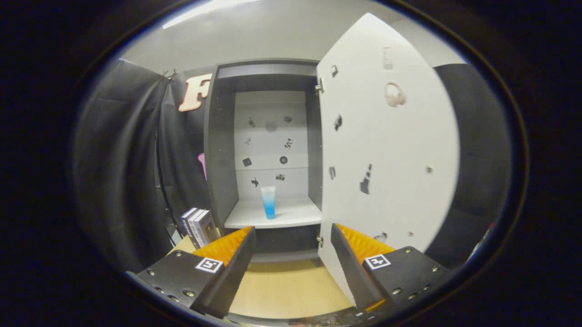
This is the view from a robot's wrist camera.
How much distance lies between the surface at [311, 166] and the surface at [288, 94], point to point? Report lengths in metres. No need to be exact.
~0.44 m
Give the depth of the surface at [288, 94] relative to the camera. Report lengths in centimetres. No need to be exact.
~67 cm
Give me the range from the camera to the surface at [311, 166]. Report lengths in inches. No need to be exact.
~26 in
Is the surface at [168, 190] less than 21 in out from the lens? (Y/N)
N
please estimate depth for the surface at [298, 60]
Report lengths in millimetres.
~350 mm
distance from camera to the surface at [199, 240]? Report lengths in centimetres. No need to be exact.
~56 cm
